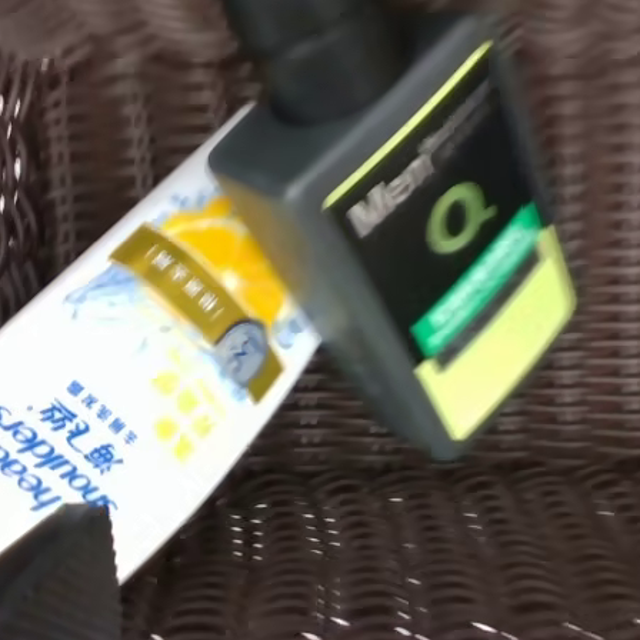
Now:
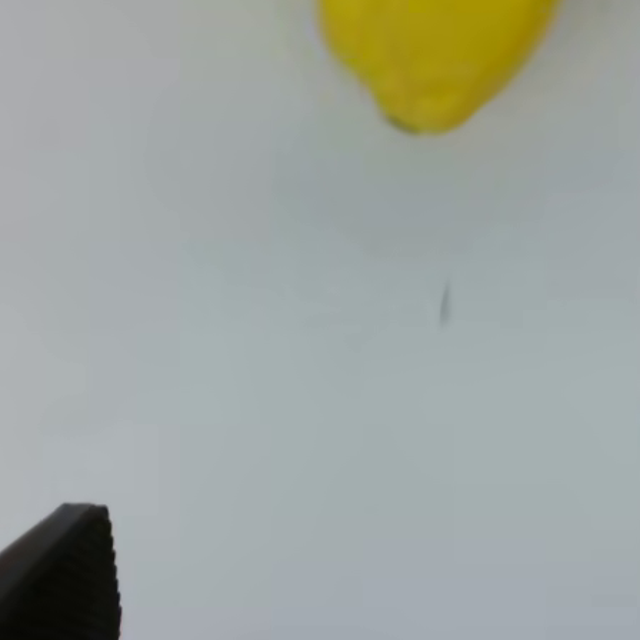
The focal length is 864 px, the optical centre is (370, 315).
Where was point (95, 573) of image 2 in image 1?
on the gripper
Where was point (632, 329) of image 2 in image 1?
out of view
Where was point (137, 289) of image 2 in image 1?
out of view
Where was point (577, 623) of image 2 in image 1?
out of view
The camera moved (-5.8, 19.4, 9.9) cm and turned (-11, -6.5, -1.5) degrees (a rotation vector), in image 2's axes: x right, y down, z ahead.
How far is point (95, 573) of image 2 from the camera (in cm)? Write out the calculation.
In image 1: it moves with the camera, so can't triangulate
Estimated depth: about 11.3 cm
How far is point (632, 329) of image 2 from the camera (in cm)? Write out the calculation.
In image 1: out of view, so can't triangulate
Estimated depth: about 26.8 cm
